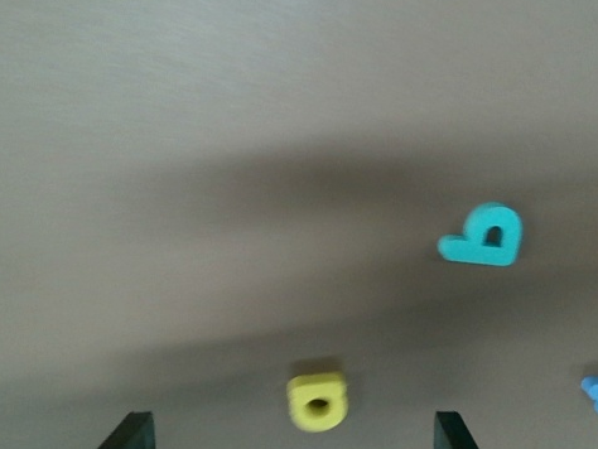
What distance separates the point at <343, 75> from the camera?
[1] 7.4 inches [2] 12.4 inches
1
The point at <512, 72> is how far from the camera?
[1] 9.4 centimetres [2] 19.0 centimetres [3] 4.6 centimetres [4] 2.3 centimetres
2
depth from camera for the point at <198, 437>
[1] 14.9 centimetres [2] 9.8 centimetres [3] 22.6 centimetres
3
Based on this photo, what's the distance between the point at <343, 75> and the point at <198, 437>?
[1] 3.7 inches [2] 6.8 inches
2
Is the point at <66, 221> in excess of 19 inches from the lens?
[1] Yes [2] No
2
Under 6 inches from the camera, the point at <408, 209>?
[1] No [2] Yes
1
